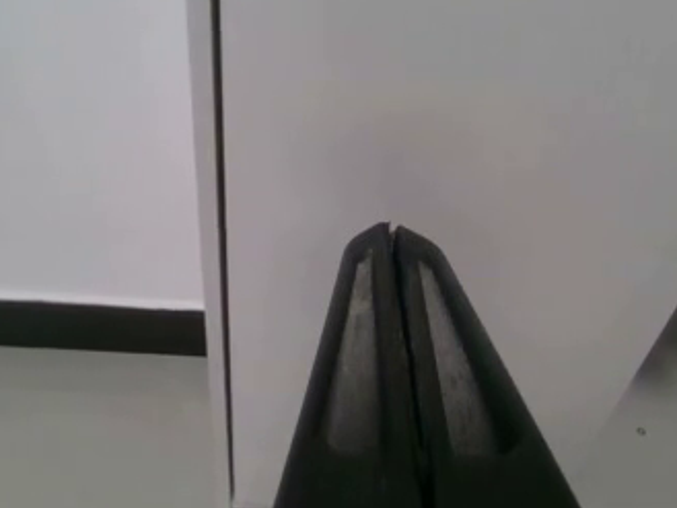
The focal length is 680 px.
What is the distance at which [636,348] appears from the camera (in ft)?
1.16

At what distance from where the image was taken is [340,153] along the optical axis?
0.879ft

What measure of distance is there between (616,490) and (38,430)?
534 millimetres

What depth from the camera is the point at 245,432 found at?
1.280 feet

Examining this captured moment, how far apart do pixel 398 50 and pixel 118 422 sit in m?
0.55

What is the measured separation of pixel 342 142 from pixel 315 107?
0.02 m

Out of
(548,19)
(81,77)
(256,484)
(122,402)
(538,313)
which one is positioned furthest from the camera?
(122,402)

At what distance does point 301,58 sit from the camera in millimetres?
241

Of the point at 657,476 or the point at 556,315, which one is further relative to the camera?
the point at 657,476

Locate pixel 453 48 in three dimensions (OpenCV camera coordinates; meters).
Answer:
(0.041, -0.073, 0.241)

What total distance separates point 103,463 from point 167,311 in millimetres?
160

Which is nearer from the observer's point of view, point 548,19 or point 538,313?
point 548,19

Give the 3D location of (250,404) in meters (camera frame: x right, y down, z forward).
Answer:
(-0.050, 0.084, 0.372)

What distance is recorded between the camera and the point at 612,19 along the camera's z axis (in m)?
0.24

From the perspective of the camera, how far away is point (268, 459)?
16.15 inches

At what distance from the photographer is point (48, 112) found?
55.2 centimetres

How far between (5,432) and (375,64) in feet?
1.92

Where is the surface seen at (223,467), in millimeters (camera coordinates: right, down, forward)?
(-72, 133, 413)

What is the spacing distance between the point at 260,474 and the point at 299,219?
206mm

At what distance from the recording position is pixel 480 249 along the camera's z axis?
30.3cm

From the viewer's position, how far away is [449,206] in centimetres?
28.7

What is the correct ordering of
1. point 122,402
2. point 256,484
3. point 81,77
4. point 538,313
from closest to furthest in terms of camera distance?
point 538,313 → point 256,484 → point 81,77 → point 122,402

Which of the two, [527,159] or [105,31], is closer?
[527,159]
